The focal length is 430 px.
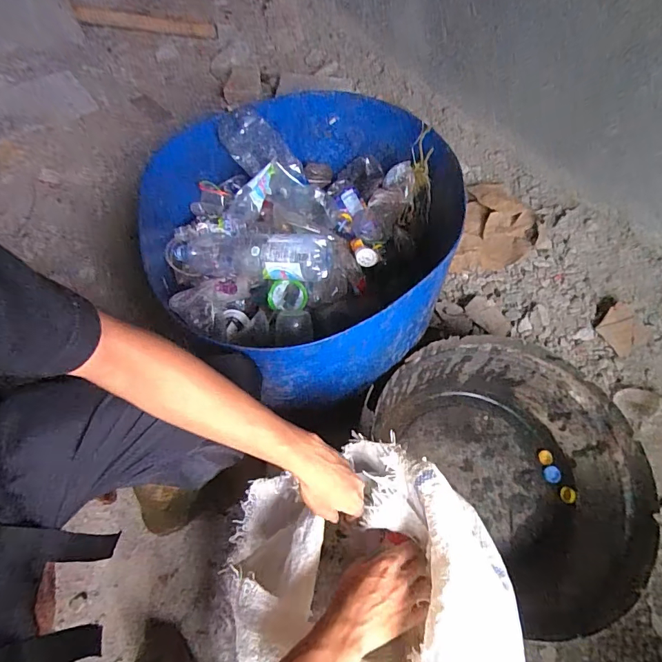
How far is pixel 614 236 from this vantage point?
1188mm

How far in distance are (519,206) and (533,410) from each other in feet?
1.95

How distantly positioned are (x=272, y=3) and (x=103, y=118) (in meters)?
0.91

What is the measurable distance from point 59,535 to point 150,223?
2.039 ft

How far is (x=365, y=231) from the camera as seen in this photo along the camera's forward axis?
2.991 ft

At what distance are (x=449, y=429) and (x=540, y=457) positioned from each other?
0.685 feet

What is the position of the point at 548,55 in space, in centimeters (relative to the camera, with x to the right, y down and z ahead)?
(62.0, -78.5, 121.5)

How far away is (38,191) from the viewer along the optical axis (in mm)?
1308

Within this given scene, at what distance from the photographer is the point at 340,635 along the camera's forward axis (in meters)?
0.42

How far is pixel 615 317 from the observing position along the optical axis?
43.38 inches

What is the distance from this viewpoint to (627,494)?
772mm

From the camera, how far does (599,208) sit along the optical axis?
1214 mm

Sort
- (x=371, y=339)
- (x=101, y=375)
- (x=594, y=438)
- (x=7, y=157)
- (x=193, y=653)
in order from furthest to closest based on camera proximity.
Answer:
(x=7, y=157), (x=594, y=438), (x=193, y=653), (x=371, y=339), (x=101, y=375)

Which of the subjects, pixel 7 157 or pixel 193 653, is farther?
pixel 7 157

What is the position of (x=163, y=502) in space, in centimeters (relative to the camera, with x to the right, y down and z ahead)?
(-28.1, 28.8, 71.7)

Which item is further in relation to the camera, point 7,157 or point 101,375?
point 7,157

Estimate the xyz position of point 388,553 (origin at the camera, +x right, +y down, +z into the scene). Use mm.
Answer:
(67, 260, 498)

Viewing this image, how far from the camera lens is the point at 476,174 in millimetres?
1394

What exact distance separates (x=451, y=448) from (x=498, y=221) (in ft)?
2.24

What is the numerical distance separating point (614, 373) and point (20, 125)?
6.401ft

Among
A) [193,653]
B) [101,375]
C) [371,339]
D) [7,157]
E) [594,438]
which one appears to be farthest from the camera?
[7,157]

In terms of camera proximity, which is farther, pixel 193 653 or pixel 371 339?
pixel 193 653

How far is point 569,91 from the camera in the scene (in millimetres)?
1206
